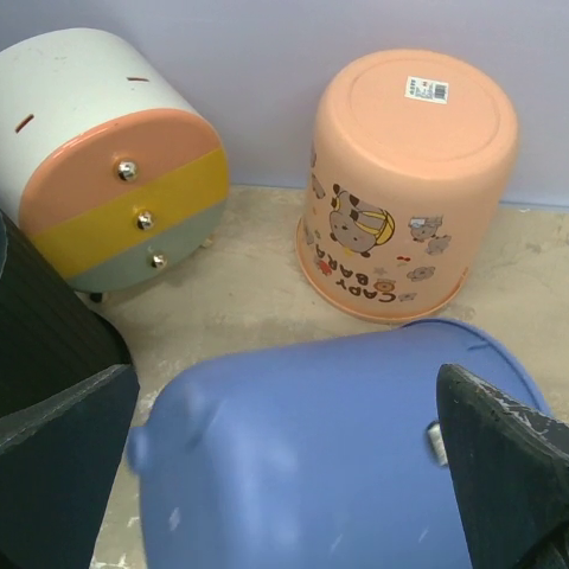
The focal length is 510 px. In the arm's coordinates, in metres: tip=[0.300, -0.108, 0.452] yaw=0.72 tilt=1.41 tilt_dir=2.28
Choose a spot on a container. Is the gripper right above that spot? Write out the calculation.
Container: pixel (413, 154)
Where the gripper would land: (276, 546)
Error right in the picture ≈ 0.111 m
Error up in the picture ≈ 0.299 m
Picture right, in the arm's axes = (cos(yaw), sin(yaw)) = (cos(0.72), sin(0.72)) = (0.752, 0.659)
Picture up, in the arm's axes = (-sin(yaw), cos(yaw)) = (-0.659, 0.752)
Move = error right × picture right + error up × picture up = 0.111 × (0.752, 0.659) + 0.299 × (-0.659, 0.752) = (-0.114, 0.298) m
Target = tip + move = (0.300, -0.108) + (-0.114, 0.298) = (0.186, 0.190) m
Distance to move = √((-0.114)² + 0.298²) = 0.319 m
Lined up (within 0.02 m)? 0.319 ≥ 0.02, so no
